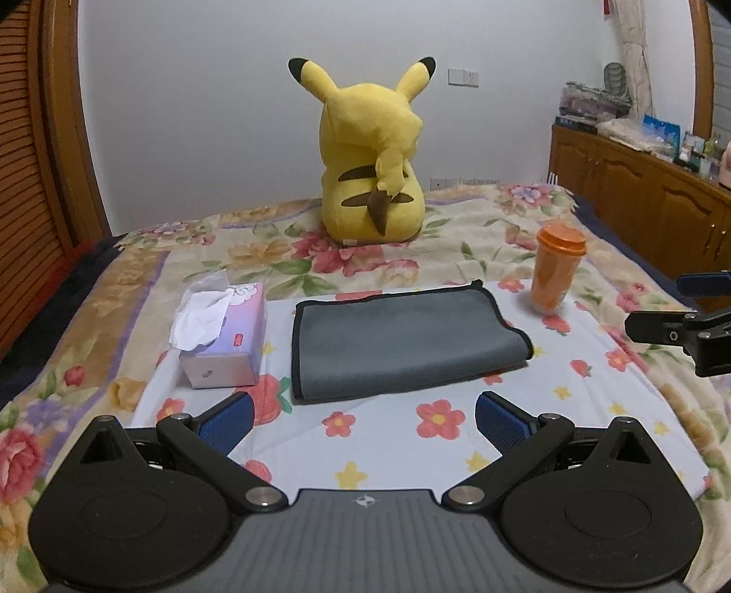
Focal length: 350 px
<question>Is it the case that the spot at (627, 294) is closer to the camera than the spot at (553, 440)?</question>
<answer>No.</answer>
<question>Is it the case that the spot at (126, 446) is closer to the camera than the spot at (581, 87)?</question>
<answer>Yes.</answer>
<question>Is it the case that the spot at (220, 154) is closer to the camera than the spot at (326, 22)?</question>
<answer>No.</answer>
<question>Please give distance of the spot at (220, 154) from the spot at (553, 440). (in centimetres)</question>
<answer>173.5 centimetres.</answer>
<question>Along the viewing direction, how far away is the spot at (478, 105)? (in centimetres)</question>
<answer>151.9 centimetres.</answer>
